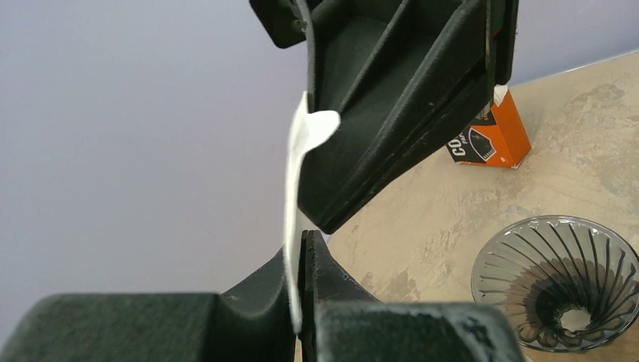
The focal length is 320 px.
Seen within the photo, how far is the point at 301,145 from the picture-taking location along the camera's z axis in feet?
0.353

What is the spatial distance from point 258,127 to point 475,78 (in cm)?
68.8

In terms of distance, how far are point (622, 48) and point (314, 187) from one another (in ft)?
2.651

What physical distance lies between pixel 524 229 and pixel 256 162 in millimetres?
585

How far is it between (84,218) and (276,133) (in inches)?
16.56

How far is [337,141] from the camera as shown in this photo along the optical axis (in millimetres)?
103

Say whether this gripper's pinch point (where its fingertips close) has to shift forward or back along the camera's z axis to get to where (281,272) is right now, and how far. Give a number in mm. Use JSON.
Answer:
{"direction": "back", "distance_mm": 51}

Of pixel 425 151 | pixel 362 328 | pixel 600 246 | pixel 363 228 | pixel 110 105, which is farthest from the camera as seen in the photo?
pixel 363 228

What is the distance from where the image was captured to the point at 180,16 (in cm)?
65.6

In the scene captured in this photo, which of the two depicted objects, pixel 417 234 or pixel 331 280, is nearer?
pixel 331 280

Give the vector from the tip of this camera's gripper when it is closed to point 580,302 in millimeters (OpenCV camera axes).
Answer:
(229, 77, 128)

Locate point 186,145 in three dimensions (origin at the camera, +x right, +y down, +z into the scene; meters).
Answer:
(-0.281, -0.079, 0.657)

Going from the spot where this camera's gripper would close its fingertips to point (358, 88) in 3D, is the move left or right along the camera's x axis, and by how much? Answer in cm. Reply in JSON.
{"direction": "right", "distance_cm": 1.9}

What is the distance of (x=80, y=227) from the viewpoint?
549 mm

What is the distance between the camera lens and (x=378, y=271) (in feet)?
2.089

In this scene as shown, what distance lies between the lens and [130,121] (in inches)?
23.41

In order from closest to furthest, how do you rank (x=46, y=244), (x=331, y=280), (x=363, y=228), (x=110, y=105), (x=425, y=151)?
(x=331, y=280) → (x=425, y=151) → (x=46, y=244) → (x=110, y=105) → (x=363, y=228)

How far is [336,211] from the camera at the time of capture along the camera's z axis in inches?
3.81

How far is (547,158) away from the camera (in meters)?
0.542

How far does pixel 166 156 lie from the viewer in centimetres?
63.4

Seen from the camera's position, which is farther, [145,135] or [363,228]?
[363,228]

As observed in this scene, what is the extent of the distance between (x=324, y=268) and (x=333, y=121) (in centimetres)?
4.7

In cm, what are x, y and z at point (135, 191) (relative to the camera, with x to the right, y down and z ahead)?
(-35.2, 1.3, 59.9)

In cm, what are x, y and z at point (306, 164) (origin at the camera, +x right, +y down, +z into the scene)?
(-0.6, -0.6, 10.5)

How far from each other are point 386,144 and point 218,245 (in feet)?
2.162

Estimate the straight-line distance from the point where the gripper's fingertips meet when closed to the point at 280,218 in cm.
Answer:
64.5

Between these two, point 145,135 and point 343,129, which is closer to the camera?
point 343,129
